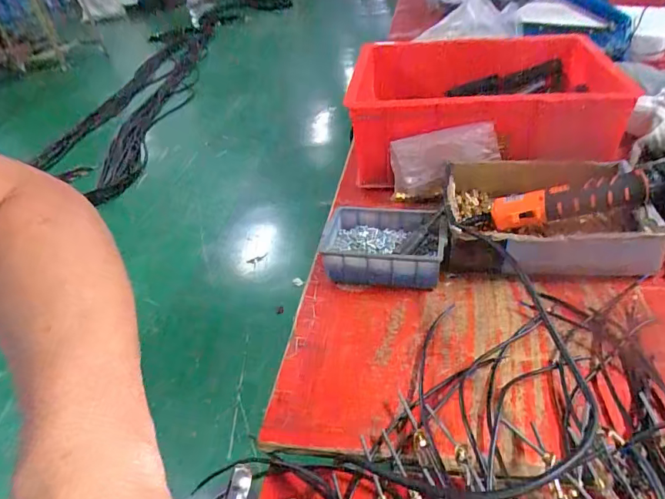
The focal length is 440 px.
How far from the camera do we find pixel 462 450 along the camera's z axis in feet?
1.125

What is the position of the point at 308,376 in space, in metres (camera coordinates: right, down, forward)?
(-0.023, 0.129, 0.447)

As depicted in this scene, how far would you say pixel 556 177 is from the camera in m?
0.592

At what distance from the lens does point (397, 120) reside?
697mm

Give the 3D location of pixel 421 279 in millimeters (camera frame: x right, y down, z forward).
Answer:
(106, 35, 514)

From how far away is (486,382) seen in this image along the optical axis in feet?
1.353

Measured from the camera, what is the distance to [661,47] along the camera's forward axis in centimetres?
105.1

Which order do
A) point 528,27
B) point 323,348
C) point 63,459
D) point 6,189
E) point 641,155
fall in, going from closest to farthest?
point 63,459 < point 6,189 < point 323,348 < point 641,155 < point 528,27

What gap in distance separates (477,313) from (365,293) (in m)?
0.133

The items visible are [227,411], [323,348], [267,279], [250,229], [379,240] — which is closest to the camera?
[323,348]

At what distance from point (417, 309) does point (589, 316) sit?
18.1cm

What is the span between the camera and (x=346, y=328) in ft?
1.611

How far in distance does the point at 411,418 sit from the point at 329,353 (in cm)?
11.6

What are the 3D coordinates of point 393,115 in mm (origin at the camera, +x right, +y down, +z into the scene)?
(97, -209, 683)

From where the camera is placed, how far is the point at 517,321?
0.464m

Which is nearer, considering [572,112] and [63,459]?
[63,459]

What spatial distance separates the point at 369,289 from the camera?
1.770ft

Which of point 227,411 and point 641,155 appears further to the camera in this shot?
point 227,411

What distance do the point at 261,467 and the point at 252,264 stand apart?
151.5 cm

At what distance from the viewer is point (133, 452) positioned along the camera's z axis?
0.229 metres

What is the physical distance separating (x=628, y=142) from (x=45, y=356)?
2.590 ft

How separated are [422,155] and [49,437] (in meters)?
0.535

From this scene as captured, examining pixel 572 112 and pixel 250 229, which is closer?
pixel 572 112
